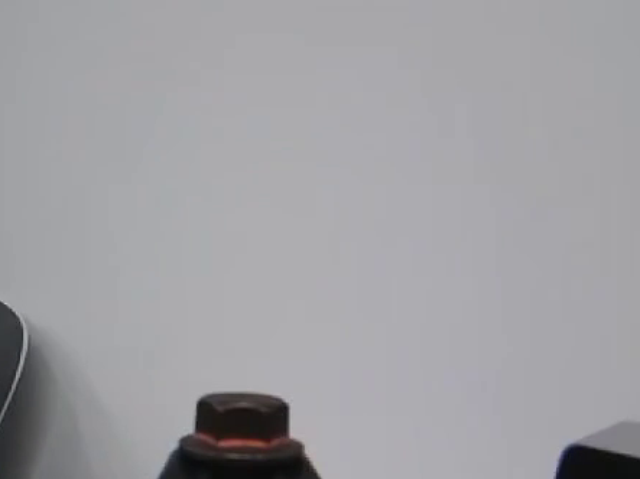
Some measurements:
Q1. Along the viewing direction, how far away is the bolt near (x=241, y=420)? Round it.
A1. Somewhere near 11 cm.

